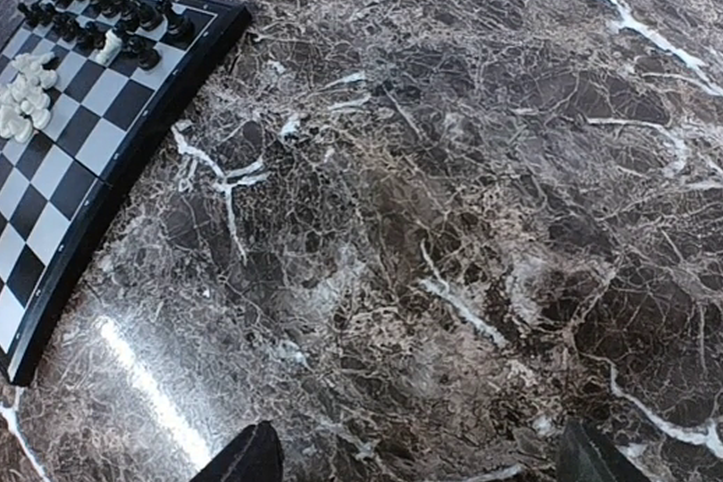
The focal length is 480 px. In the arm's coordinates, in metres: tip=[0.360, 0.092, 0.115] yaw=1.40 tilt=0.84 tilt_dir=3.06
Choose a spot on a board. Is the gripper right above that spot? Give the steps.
Board: pixel (56, 187)
Going straight down, the gripper lands at: (444, 424)
Error right in the picture ≈ -0.242 m
Error up in the picture ≈ 0.118 m
Picture right, in the arm's axes = (cos(yaw), sin(yaw)) = (cos(1.40), sin(1.40)) = (0.170, 0.985)
Picture up, in the arm's axes = (-sin(yaw), cos(yaw)) = (-0.985, 0.170)
Move = error right × picture right + error up × picture up = -0.242 × (0.170, 0.985) + 0.118 × (-0.985, 0.170) = (-0.157, -0.218) m
Target = tip + move = (0.360, 0.092) + (-0.157, -0.218) = (0.203, -0.126) m
Distance to move = √((-0.157)² + (-0.218)²) = 0.269 m
Lined up (within 0.02 m)? 0.269 ≥ 0.02, so no
